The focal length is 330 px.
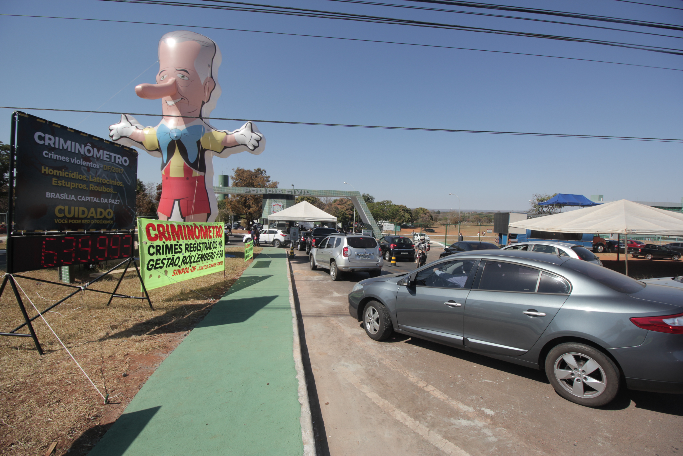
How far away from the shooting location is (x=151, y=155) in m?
12.8

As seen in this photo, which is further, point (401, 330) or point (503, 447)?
point (401, 330)

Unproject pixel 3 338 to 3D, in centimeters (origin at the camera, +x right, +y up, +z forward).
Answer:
(-497, -162, 484)

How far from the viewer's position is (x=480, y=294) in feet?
13.6

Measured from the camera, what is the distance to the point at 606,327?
3.26m

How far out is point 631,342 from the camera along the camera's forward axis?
3129 millimetres

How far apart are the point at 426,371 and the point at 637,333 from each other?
2.28 metres

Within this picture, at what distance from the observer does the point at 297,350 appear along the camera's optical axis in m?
4.71

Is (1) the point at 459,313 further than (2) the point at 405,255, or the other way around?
(2) the point at 405,255

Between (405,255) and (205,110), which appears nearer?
(205,110)

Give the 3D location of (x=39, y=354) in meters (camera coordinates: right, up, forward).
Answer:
(-3.94, -1.65, 4.29)

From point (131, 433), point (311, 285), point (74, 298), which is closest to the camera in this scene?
point (131, 433)

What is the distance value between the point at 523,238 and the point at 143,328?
25.8m

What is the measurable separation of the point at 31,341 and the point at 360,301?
4967mm

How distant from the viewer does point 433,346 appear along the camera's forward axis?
17.1 ft

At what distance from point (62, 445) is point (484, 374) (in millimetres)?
4424

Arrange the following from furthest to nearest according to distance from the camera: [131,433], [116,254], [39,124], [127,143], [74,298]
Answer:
[127,143] > [74,298] > [116,254] > [39,124] > [131,433]

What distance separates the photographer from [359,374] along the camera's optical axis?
4242 mm

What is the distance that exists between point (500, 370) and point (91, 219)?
683 centimetres

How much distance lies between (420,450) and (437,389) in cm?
115

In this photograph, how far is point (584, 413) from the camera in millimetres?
3359

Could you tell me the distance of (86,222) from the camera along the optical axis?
553 centimetres

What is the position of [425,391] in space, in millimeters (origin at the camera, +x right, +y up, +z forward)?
(980, -1911, 3840)
